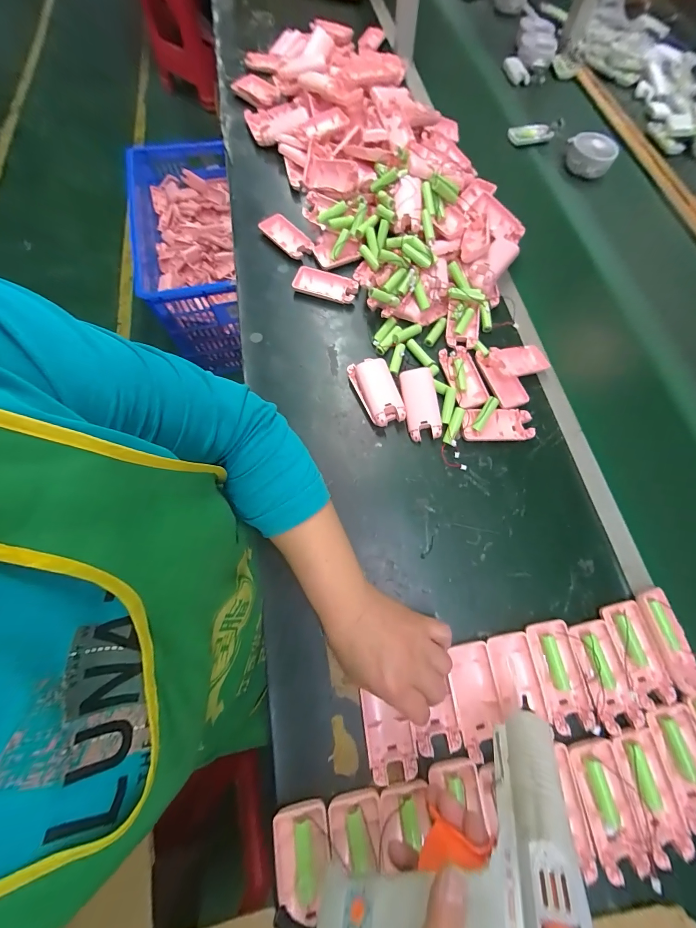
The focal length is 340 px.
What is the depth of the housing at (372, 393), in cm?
45.4
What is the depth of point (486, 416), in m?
0.44
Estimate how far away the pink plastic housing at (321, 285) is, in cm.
52.4
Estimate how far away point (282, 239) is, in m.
0.54
